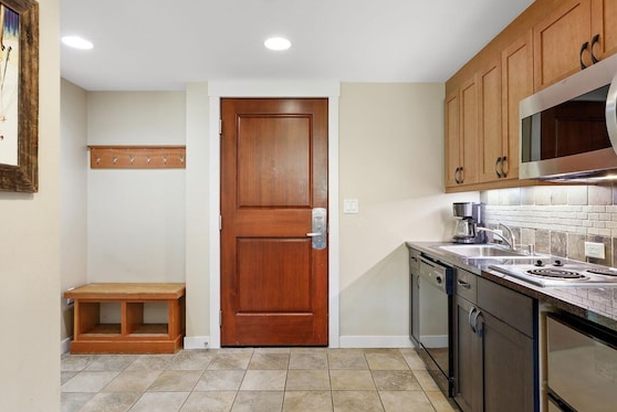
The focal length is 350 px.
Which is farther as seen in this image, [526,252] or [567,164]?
[526,252]

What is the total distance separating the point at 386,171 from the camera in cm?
309

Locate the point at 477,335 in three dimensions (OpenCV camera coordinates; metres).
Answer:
(0.85, 0.65, 1.76)

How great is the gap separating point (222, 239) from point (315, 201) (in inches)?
34.0

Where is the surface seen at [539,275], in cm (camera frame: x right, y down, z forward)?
(100, 30, 152)

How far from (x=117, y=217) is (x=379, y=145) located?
2.45m

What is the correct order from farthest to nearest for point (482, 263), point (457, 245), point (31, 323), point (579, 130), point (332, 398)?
point (457, 245)
point (332, 398)
point (482, 263)
point (579, 130)
point (31, 323)

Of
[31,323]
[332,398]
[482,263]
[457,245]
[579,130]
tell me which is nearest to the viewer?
[31,323]

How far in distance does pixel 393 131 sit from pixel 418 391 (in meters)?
2.02

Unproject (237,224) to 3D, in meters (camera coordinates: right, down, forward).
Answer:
(-0.61, 0.16, 3.06)

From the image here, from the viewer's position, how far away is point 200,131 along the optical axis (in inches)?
121

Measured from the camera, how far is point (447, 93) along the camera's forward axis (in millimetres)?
3008

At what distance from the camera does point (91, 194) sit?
10.7ft

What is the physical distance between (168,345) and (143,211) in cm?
120

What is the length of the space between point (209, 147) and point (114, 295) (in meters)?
1.44

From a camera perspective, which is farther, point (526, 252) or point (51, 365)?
point (526, 252)

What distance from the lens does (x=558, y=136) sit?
1.49 meters

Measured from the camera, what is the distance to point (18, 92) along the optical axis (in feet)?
3.58

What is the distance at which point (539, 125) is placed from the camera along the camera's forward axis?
162 cm

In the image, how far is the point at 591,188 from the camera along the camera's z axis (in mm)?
1861

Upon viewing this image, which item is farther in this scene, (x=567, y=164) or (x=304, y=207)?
(x=304, y=207)

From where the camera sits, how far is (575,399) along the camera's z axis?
1.11 metres

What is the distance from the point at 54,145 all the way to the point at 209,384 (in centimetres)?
187
